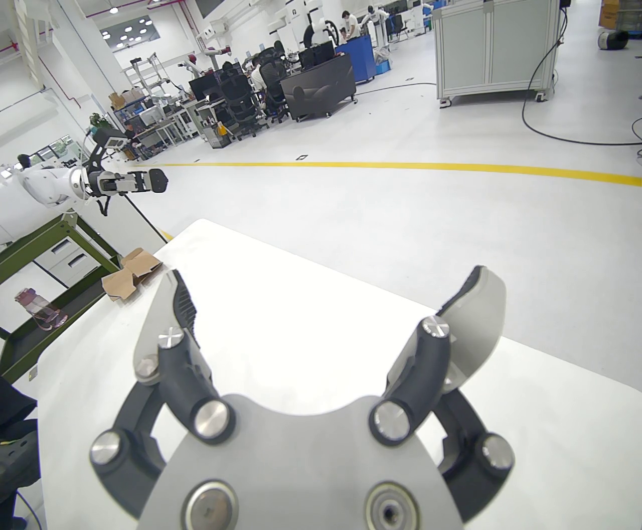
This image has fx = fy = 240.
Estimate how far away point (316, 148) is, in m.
2.71
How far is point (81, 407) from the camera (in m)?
0.41
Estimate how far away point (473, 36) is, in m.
1.62
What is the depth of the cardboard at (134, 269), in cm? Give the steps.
Physical size ≈ 14.1 cm
Opposite edges: (107, 295), (150, 254)
Size in the image = √((150 - 107)² + (295 - 254)²) = 59 px
Depth = focal length · physical size / size in the image = 240 · 14.1 / 59 = 57.4 cm
